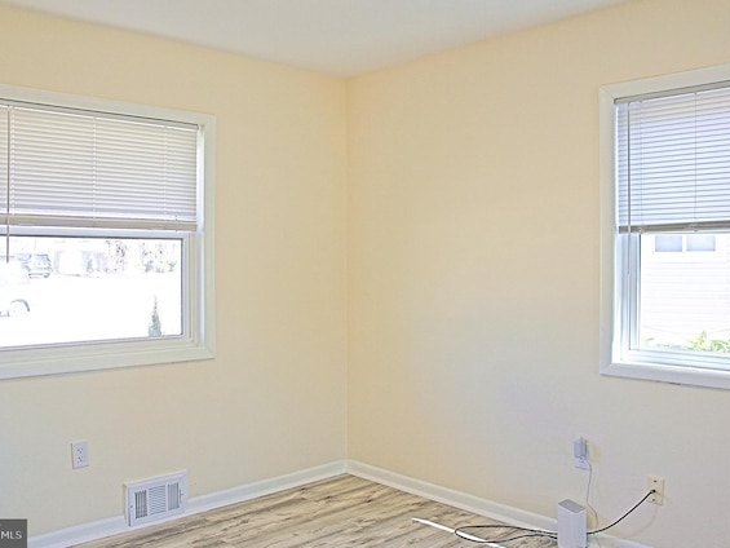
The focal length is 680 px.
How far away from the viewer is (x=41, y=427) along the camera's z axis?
3148mm

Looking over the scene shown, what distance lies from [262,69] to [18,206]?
5.14 ft

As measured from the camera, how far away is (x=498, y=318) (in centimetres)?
358

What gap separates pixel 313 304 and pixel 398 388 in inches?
28.9

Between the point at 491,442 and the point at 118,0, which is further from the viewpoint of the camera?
the point at 491,442

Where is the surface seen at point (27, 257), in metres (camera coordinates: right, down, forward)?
(-1.59, -0.08, 3.20)

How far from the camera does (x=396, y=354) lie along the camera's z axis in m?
4.12

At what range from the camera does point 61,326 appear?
10.9ft

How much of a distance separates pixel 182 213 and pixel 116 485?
4.68 ft

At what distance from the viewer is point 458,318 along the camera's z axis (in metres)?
3.77

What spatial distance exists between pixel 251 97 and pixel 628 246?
219 cm

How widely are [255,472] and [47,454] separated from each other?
3.90ft

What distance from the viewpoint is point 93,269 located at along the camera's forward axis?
3415mm

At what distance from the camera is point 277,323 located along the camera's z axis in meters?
4.05

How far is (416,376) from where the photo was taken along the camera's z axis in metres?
4.00

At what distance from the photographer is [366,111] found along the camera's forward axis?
4.27 meters

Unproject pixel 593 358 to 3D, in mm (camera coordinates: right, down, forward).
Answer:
(1062, 393, 3200)

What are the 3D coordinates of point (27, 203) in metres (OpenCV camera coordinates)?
(-1.57, -0.33, 3.15)

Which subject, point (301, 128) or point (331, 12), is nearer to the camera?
point (331, 12)

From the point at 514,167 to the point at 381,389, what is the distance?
1.58m
